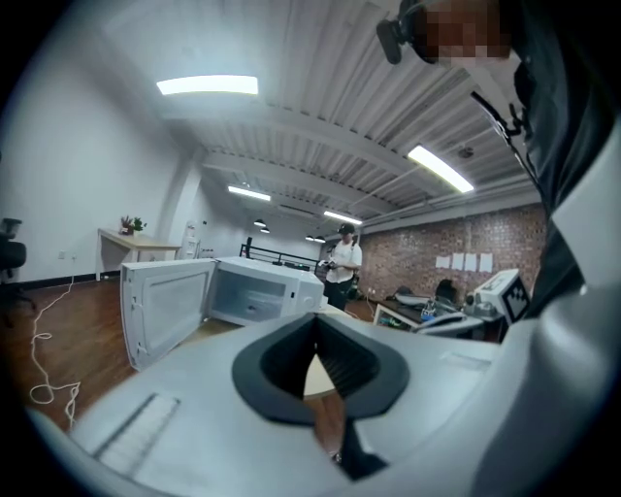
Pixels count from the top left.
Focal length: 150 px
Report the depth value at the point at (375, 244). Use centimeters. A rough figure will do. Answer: 448 centimeters
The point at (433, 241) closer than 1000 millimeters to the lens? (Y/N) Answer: N
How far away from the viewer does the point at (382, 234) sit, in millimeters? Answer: 4228 millimeters
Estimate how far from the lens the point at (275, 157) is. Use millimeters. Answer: 2731 millimeters
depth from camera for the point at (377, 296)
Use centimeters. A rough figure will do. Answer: 376 centimeters
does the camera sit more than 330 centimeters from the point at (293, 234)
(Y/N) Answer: Y
